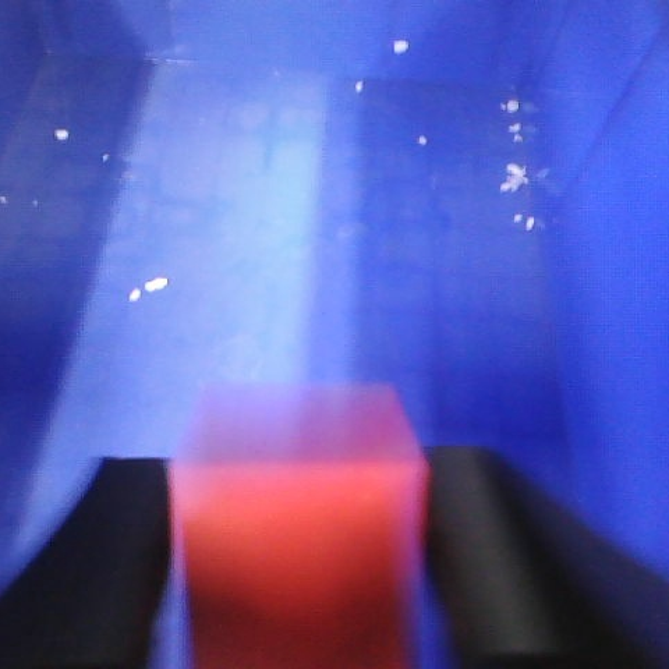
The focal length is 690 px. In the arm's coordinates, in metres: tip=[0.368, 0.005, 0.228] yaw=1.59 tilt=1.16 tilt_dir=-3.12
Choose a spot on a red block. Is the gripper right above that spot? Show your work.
Red block: pixel (298, 535)
Where the gripper would land: (289, 483)
Error right in the image ≈ 0.001 m
Error up in the image ≈ -0.018 m
Image right, in the arm's axes = (cos(yaw), sin(yaw)) = (cos(1.59), sin(1.59)) = (-0.019, 1.000)
Image up, in the arm's axes = (-sin(yaw), cos(yaw)) = (-1.000, -0.019)
Move = error right · image right + error up · image up = 0.001 · (-0.019, 1.000) + (-0.018) · (-1.000, -0.019) = (0.018, 0.001) m
Goal = tip + move = (0.368, 0.005) + (0.018, 0.001) = (0.386, 0.006) m
Distance to move = √(0.018² + 0.001²) = 0.018 m
Lined up (within 0.02 m)? 0.018 < 0.02, so yes
